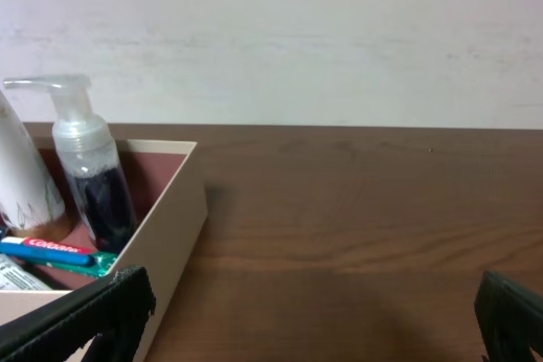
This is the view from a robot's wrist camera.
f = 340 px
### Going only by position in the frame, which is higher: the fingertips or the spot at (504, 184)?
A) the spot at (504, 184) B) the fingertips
A

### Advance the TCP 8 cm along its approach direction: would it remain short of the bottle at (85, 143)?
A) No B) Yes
B

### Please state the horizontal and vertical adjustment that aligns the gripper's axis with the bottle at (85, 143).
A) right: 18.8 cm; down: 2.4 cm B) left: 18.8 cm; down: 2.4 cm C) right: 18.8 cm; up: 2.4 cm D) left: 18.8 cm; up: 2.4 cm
B

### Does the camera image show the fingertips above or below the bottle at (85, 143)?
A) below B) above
A

